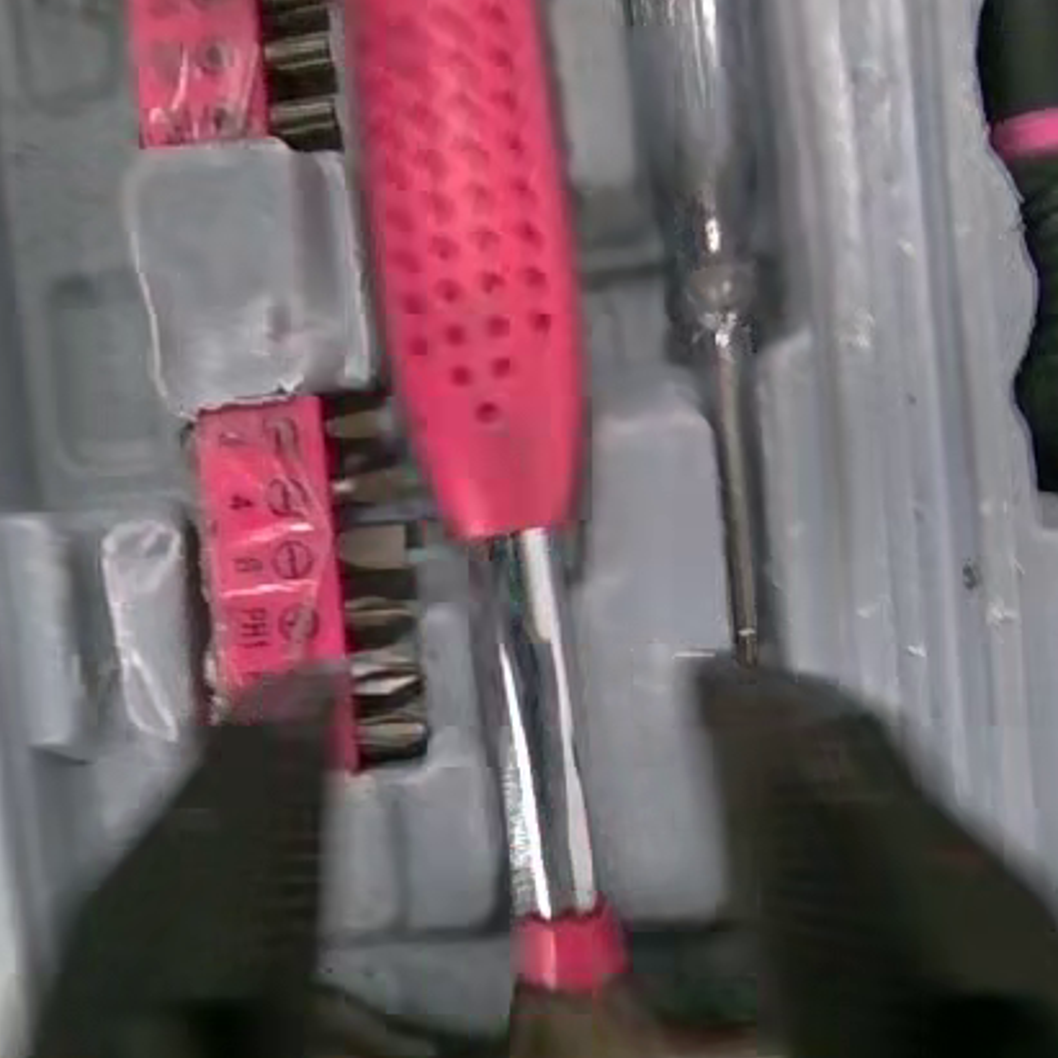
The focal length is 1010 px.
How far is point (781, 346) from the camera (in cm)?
12.0
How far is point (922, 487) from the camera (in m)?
0.119
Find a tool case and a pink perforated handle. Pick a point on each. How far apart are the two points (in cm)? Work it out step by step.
Tool case: at (951, 590), depth ≈ 11.9 cm
Pink perforated handle: at (459, 132), depth ≈ 11.9 cm
Gap in the image plane ≈ 8.0 cm
Depth gap = 11.9 - 11.9 = 0.0 cm
Total distance = √(gap in the image plane² + depth gap²) = √(8.0² + 0.0²) = 8.0 cm
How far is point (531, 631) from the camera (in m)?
0.127
